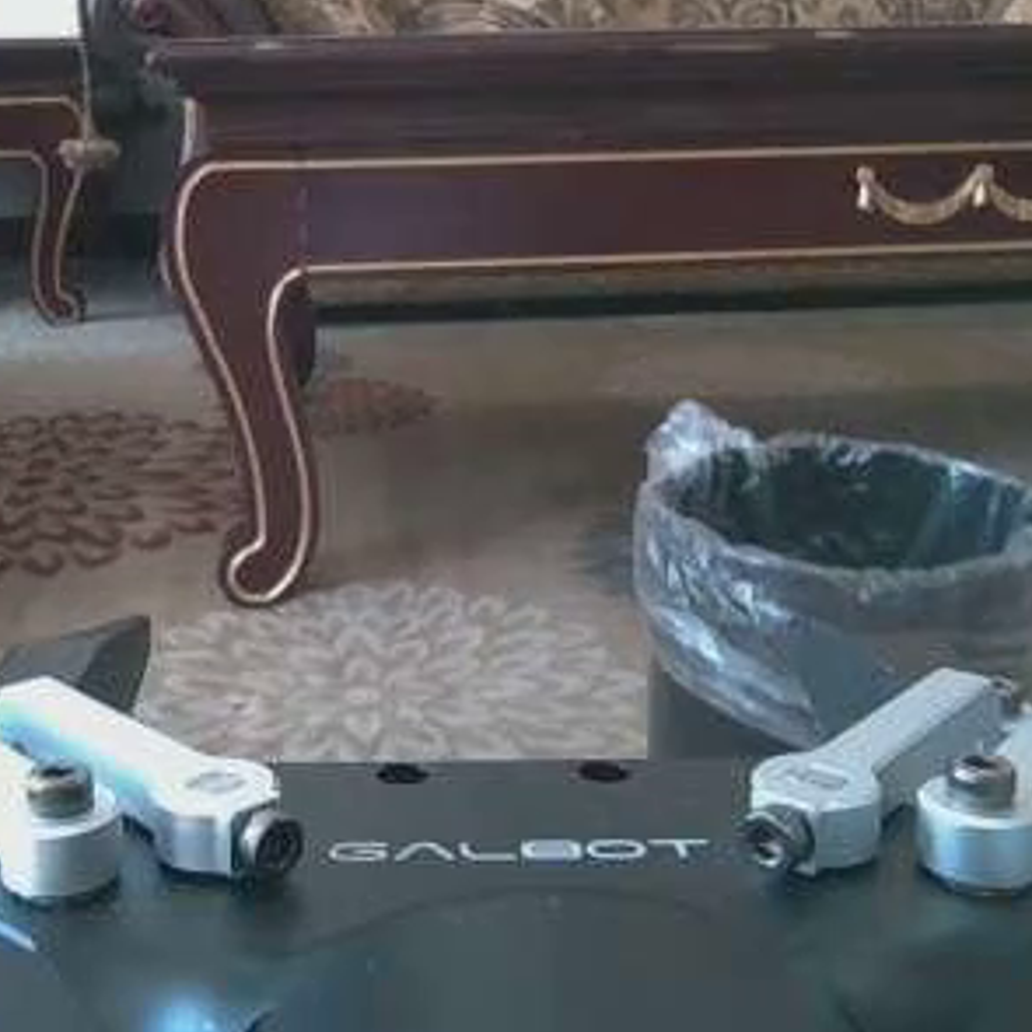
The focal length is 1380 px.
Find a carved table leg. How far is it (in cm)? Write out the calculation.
Pixel: (236, 218)
Edges: (227, 171), (268, 603)
Size in pixels = √((268 - 227)² + (603 - 171)²) = 434 px
Physical size ≈ 40.0 cm
Distance from the camera = focal length · physical size / size in pixels = 1380 · 40.0 / 434 = 127.2 cm
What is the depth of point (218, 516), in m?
1.51
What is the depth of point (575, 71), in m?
1.17
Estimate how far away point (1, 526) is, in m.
1.48
